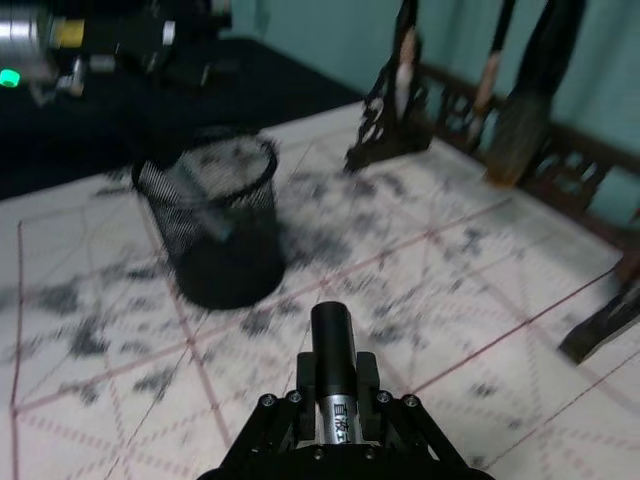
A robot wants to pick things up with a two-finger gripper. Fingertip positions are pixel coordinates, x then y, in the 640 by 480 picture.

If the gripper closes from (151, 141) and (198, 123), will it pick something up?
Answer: No

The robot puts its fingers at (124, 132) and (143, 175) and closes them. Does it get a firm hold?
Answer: Yes

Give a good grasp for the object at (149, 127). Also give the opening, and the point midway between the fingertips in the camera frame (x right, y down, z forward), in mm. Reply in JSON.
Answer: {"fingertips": [[106, 170], [218, 113]], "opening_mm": 89, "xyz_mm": [-97, -66, 256]}

